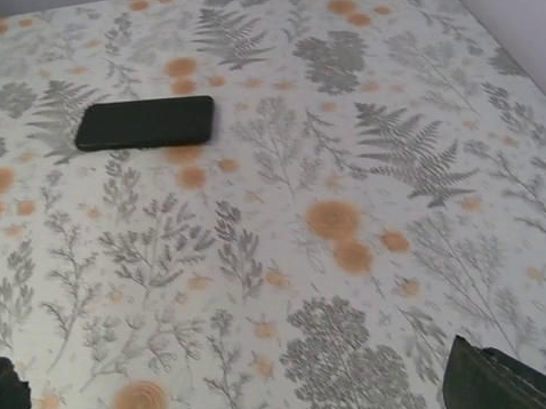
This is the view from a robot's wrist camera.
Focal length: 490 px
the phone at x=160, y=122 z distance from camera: 524 mm
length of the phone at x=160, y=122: 145 mm
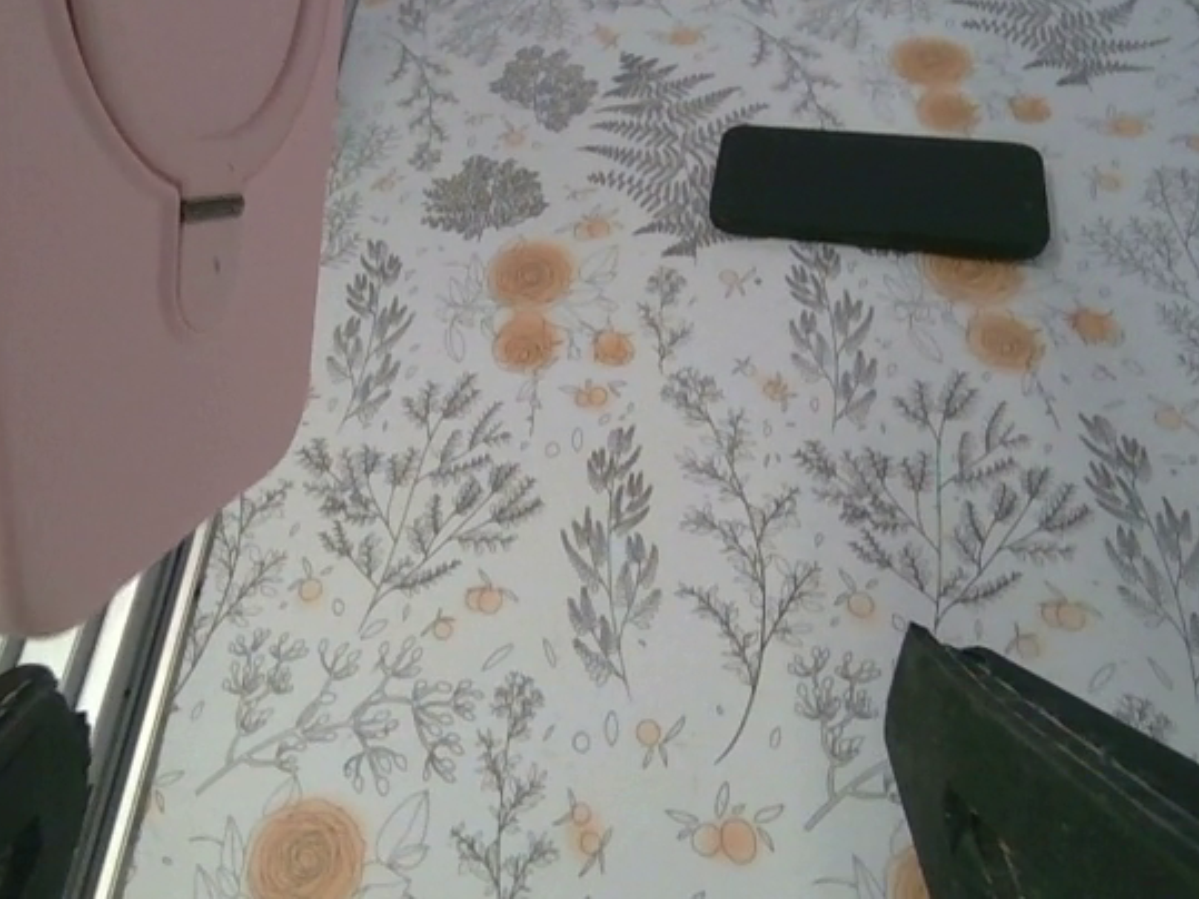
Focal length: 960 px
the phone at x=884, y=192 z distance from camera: 443 mm
